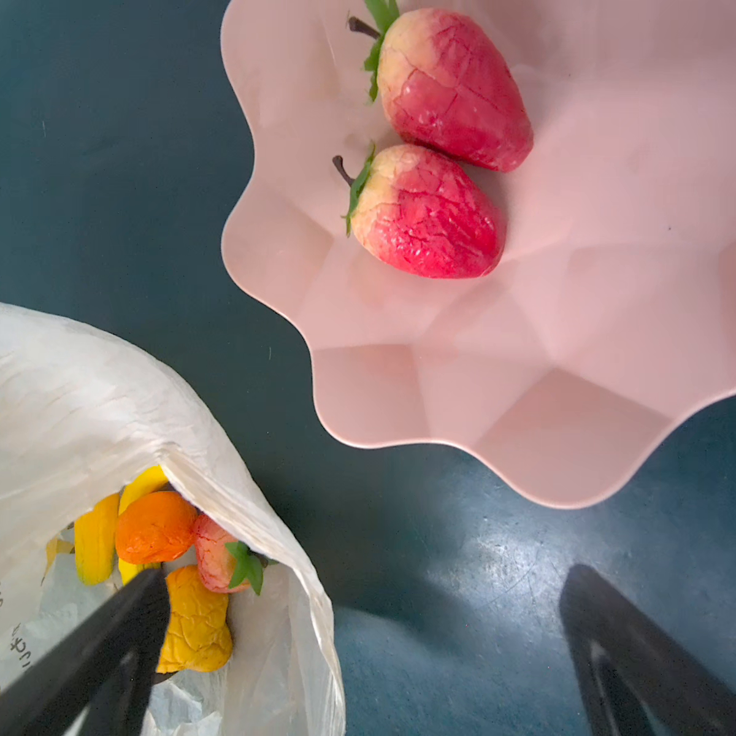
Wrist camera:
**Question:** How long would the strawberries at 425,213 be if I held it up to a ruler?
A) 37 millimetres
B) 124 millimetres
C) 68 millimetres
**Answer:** C)

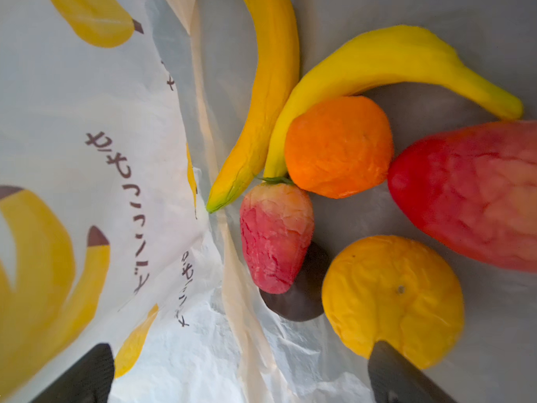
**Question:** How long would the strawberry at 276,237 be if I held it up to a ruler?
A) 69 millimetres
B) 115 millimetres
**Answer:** A)

